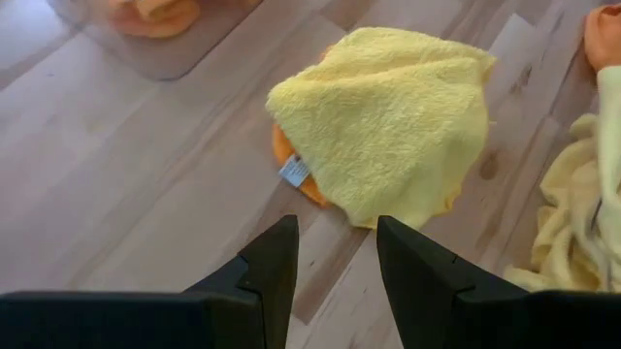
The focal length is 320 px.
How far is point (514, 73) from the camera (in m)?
0.352
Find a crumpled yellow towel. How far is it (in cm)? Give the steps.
Pixel: (389, 115)
Edge pixels: (273, 118), (485, 137)
Size in the image = sqrt((485 - 273)^2 + (137 - 118)^2) = 213 px
True size ≈ 17.0 cm
Distance from the camera = focal length * true size / size in the image = 320 * 17.0 / 213 = 25.5 cm
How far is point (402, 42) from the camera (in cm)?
26.4
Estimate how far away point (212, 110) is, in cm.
27.9
